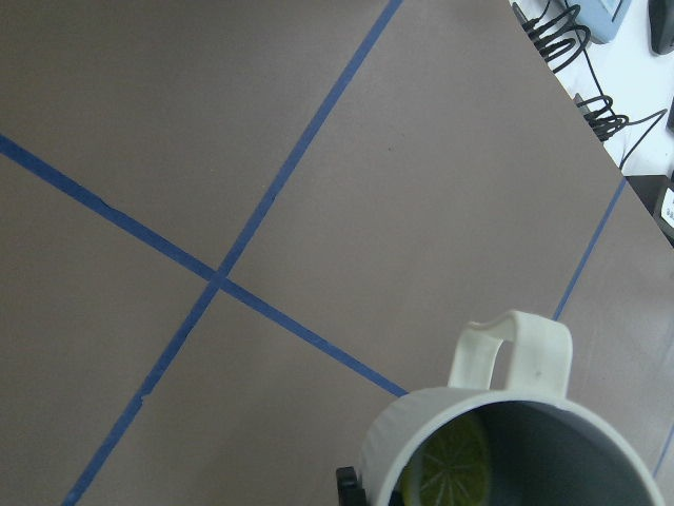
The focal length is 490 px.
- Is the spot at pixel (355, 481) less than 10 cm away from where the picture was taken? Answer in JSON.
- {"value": false}
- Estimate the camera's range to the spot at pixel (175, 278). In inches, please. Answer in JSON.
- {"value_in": 14.5}
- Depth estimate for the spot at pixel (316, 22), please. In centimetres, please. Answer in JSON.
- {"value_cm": 40.7}
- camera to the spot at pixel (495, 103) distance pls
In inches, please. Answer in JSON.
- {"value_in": 20.5}
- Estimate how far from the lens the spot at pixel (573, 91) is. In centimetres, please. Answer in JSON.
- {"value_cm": 72.7}
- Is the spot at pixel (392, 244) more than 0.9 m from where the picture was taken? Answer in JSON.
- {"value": false}
